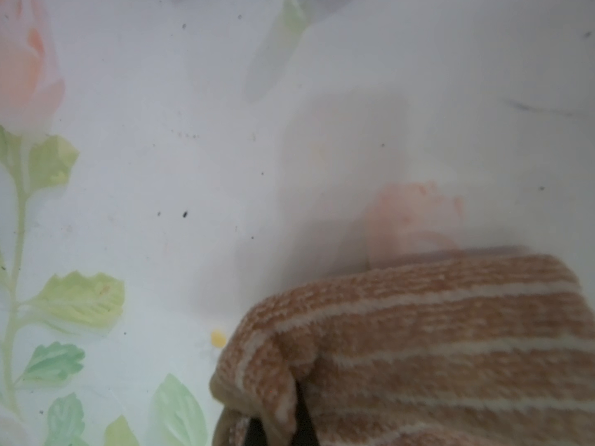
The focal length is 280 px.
I'm trying to tell which is farther from the camera, the spot at column 127, row 245 or the spot at column 67, row 438. Answer: The spot at column 67, row 438.
Give me the depth of the spot at column 507, row 189. [centimetres] Answer: 9.1 cm.
What is the distance between the spot at column 216, row 443 and the spot at column 507, row 189, measured point to point? [centimetres] Answer: 11.8 cm.
i need the depth for the spot at column 216, row 443
[centimetres] Answer: 8.5 cm.
Guess how far the spot at column 173, row 132 is from the lens. [centimetres] Answer: 9.6 cm.
